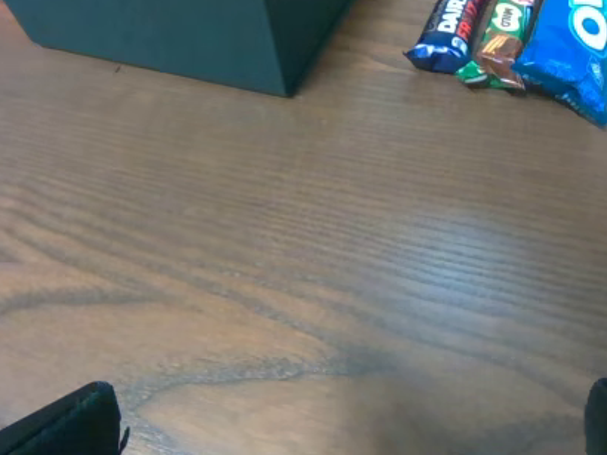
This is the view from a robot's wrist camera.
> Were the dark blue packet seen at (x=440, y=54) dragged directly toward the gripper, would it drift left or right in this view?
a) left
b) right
a
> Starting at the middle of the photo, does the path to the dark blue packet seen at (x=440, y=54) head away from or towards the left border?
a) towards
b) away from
b
